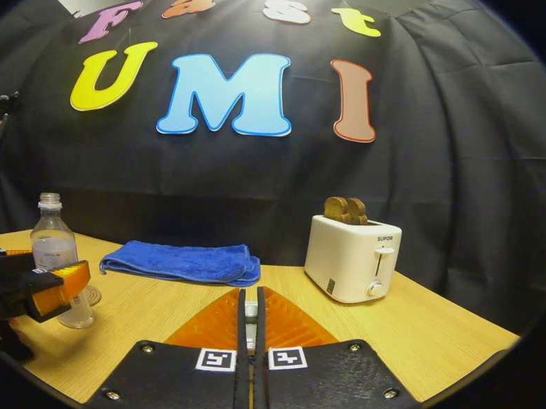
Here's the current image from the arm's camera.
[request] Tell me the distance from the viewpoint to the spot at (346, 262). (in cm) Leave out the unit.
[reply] 36.1
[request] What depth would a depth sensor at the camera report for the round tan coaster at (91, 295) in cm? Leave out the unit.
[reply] 25.6
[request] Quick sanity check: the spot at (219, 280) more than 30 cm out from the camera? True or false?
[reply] True
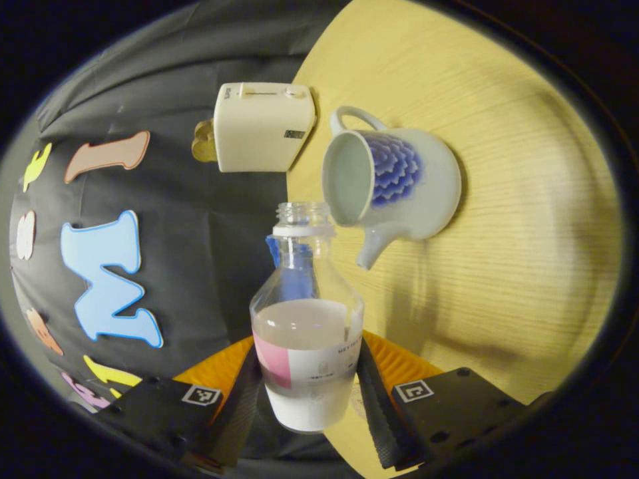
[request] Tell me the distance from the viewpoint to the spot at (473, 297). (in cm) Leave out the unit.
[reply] 10.3
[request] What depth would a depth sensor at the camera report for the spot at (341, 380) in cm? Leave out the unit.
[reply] 9.1
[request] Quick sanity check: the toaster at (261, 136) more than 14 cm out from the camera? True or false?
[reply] True
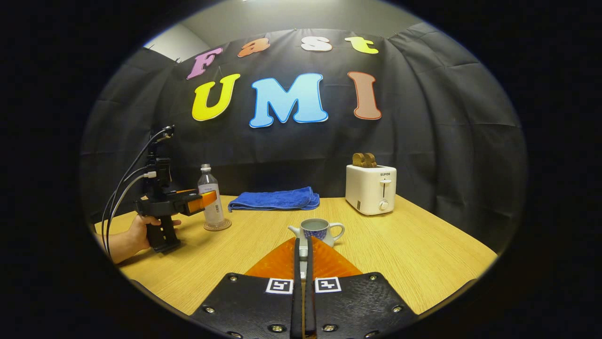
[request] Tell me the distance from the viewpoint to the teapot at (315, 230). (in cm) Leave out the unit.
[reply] 25.6
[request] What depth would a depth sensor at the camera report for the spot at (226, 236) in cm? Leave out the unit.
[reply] 32.9
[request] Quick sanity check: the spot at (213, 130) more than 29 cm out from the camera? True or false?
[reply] True
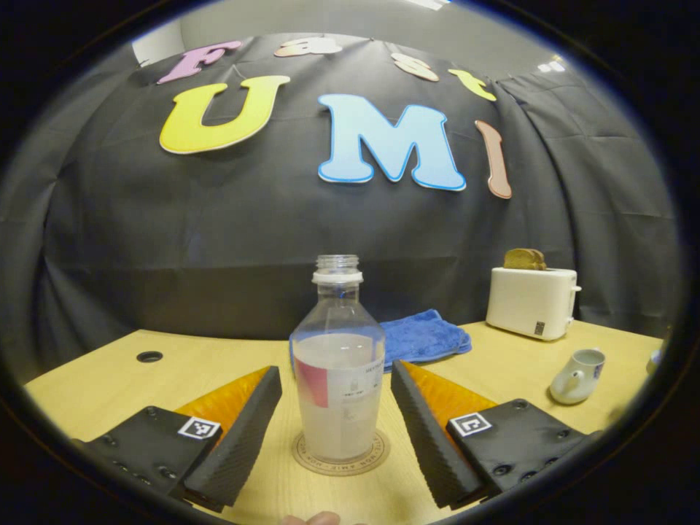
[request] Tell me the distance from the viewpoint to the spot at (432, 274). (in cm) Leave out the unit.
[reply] 55.1
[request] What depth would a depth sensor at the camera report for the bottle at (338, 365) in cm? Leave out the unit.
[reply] 12.8
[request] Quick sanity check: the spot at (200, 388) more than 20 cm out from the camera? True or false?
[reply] True
